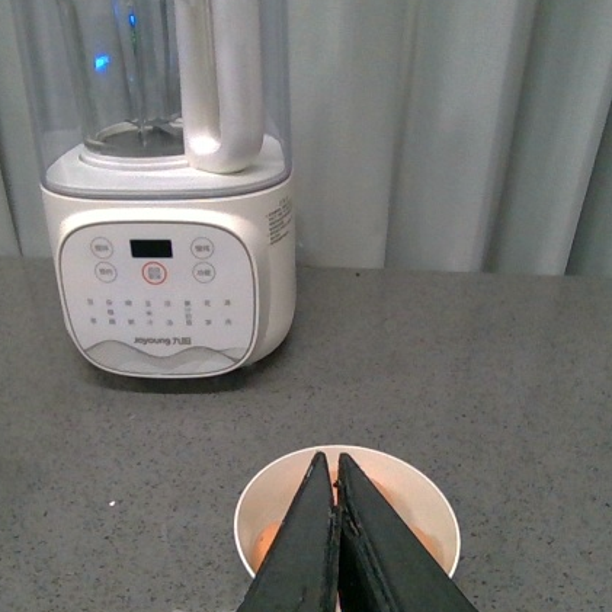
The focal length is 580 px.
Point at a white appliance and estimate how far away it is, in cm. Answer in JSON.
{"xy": [154, 220], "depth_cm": 39.9}
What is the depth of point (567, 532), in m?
0.36
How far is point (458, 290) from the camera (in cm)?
64.9
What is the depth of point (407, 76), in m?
0.62
